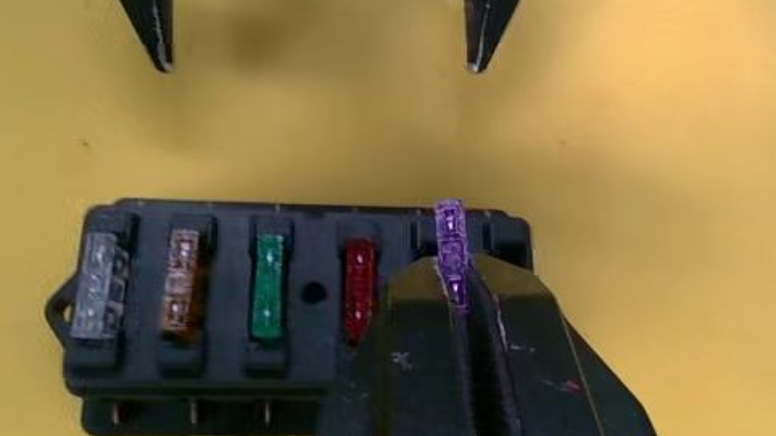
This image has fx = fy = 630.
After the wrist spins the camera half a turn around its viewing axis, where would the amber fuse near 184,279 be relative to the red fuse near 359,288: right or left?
Right

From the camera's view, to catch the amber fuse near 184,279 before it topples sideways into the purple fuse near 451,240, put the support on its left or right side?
Right

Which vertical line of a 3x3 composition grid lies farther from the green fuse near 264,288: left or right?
Right

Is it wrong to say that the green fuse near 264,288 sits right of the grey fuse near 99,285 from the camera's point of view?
No

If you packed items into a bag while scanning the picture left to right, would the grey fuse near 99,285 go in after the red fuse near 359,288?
No

